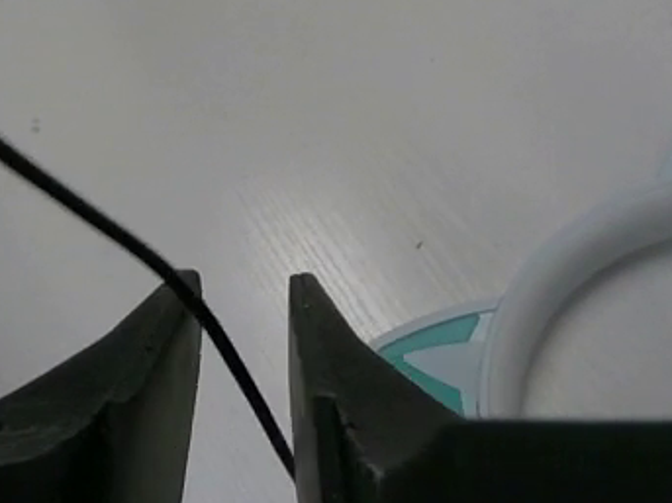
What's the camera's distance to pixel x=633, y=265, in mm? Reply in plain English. Relative to the camera, pixel x=633, y=265 sits at a depth of 290 millimeters.
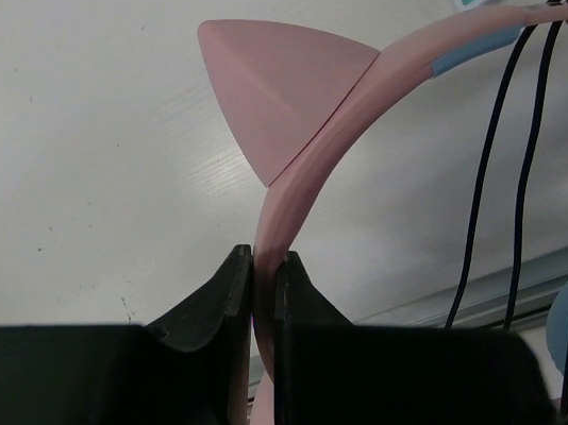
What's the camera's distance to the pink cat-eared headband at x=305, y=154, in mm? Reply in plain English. Relative to the camera, the pink cat-eared headband at x=305, y=154 sits at a depth of 111 millimeters.
